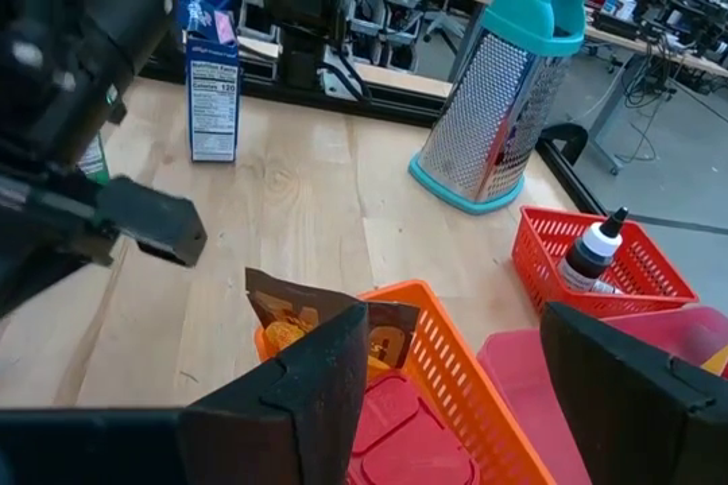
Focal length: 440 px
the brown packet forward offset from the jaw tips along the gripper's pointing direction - 0.080 m.
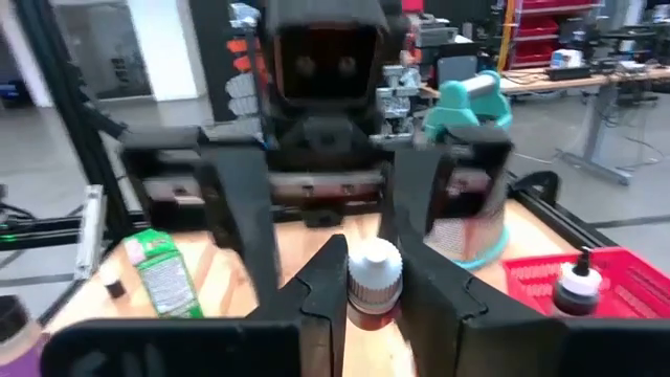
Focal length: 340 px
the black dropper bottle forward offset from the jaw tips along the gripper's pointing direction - 0.150 m.
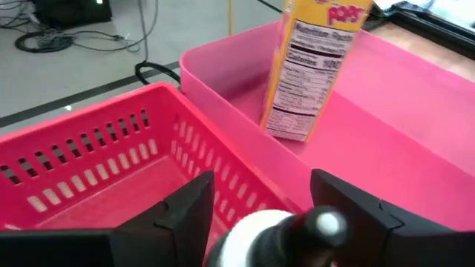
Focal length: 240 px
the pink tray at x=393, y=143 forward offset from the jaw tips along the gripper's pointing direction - 0.123 m.
